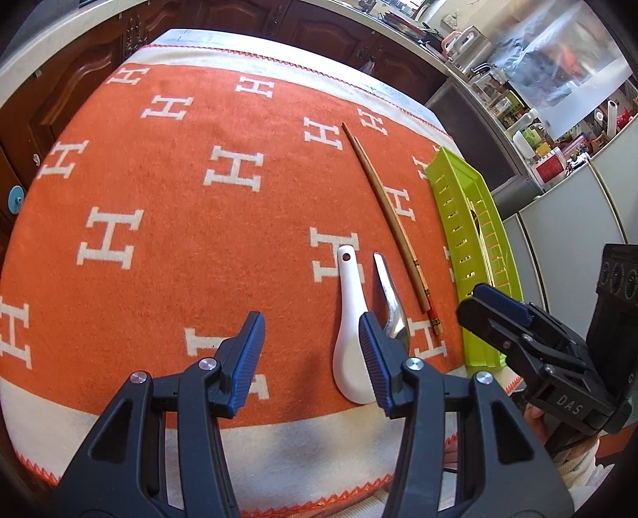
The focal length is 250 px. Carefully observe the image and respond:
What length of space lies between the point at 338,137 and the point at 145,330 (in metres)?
0.309

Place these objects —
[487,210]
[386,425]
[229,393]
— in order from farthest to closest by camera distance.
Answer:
[487,210]
[386,425]
[229,393]

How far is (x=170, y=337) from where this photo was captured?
0.468 ft

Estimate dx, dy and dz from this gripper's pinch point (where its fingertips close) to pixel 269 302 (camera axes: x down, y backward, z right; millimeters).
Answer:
(4, -53, -33)

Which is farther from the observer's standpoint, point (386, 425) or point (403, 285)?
point (403, 285)

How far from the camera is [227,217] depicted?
19.7cm

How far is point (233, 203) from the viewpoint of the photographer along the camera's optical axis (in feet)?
0.667

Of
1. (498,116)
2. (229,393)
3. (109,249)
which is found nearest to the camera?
(229,393)

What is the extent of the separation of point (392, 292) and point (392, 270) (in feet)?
0.118

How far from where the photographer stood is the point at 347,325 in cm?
18.8

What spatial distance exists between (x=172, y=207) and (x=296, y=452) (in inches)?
8.59

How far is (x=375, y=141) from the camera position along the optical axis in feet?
1.128

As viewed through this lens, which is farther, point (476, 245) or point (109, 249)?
point (476, 245)

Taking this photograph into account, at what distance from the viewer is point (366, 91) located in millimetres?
432

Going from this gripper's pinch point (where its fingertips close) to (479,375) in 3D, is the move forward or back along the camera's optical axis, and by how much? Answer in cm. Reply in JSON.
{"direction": "back", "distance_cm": 6.6}

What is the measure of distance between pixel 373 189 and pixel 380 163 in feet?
0.205

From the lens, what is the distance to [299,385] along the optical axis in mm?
166

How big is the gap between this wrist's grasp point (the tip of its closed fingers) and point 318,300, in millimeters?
71

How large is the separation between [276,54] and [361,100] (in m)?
0.197

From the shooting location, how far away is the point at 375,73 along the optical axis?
95.0 centimetres

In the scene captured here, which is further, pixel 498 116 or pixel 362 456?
pixel 498 116

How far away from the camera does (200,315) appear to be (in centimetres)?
15.8

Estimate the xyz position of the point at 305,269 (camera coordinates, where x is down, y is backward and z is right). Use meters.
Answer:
(0.015, -0.208, -0.006)

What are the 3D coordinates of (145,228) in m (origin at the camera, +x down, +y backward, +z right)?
(-0.019, -0.162, -0.132)

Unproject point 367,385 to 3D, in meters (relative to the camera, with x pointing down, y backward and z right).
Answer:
(0.106, -0.171, 0.043)

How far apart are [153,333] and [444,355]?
282mm

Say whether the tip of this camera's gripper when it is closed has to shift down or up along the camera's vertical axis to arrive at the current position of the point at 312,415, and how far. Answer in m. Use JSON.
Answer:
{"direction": "down", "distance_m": 0.091}
